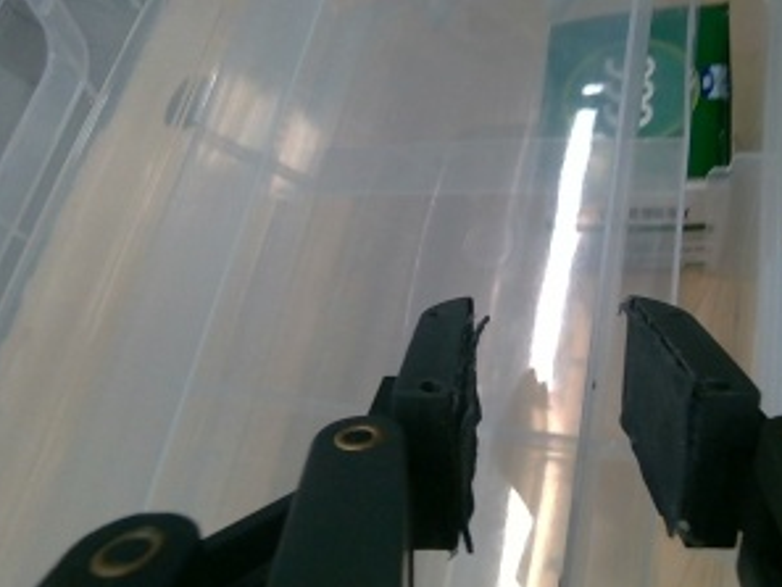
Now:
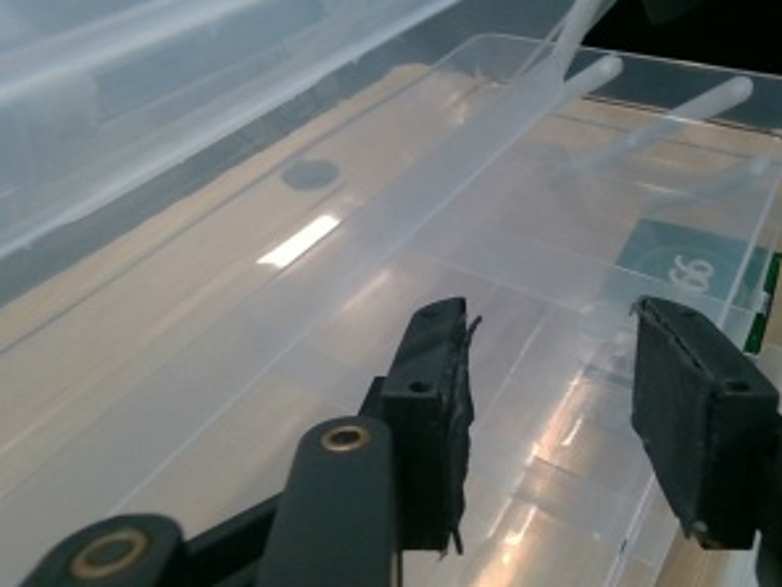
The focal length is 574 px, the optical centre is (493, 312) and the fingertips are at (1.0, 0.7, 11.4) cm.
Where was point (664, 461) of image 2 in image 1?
[650, 461]
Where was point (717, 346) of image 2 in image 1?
[698, 343]
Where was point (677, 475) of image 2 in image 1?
[663, 474]
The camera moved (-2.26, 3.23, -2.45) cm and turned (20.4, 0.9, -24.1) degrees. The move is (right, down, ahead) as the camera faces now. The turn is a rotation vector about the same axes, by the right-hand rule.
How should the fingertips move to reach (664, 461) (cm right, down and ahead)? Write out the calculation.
In image 1: (650, 461)
Lens distortion: small
Corrected for the turn = (650, 461) rotated by (-20.4, -0.9, 24.1) degrees = (534, 771)
Disparity in y = 771 - 461 = 310 px
Pixels from centre = 771 - 312 = 459 px
Depth = (focal length * move down - pixels from centre * move ahead) / disparity = (574 * 3.23 - 459 * (-2.45)) / 310 = (1854.02 - (-1124.55)) / 310 = 2978.57 / 310 = 9.6 cm
Right of the camera = (x - centre x) * depth / focal length = (664 - 493) * 9.6 / 574 = 2.9 cm
Down from the camera = (y - centre y) * depth / focal length = (461 - 312) * 9.6 / 574 = 2.5 cm
Offset = (right, down, depth) - fingertips = (2.9, 2.5, 9.6) - (1.0, 0.7, 11.4) = (1.9, 1.8, -1.8) cm
Between the fingers? maybe
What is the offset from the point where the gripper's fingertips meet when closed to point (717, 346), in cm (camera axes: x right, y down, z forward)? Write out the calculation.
In image 1: (698, 343)
Lens distortion: small
Corrected for the turn = (698, 343) rotated by (-20.4, -0.9, 24.1) degrees = (632, 647)
Disparity in y = 647 - 346 = 301 px
Pixels from centre = 647 - 312 = 335 px
Depth = (focal length * move down - pixels from centre * move ahead) / disparity = (574 * 3.23 - 335 * (-2.45)) / 301 = (1854.02 - (-820.75)) / 301 = 2674.77 / 301 = 8.9 cm
Right of the camera = (x - centre x) * depth / focal length = (717 - 493) * 8.9 / 574 = 3.5 cm
Down from the camera = (y - centre y) * depth / focal length = (346 - 312) * 8.9 / 574 = 0.5 cm
Offset = (right, down, depth) - fingertips = (3.5, 0.5, 8.9) - (1.0, 0.7, 11.4) = (2.5, -0.2, -2.5) cm
Between the fingers? maybe
